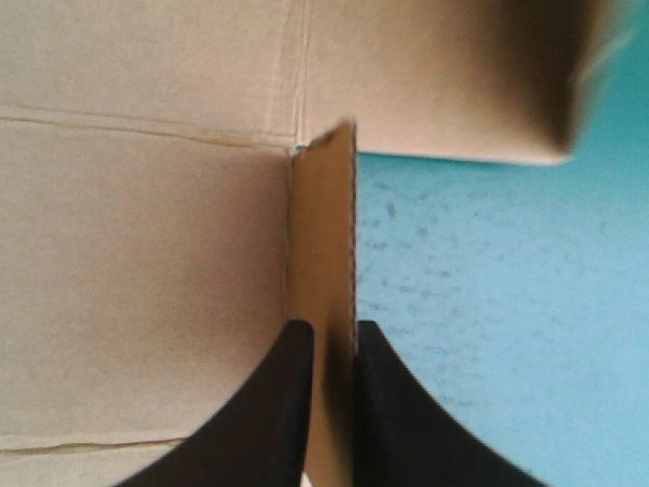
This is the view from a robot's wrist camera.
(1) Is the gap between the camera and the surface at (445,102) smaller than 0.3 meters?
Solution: yep
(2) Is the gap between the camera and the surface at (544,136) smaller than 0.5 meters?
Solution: yep
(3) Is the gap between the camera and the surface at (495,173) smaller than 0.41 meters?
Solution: yep
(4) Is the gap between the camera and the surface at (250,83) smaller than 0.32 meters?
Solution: yep
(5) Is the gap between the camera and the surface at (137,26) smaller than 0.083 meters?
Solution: nope
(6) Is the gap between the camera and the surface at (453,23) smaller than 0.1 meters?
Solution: nope
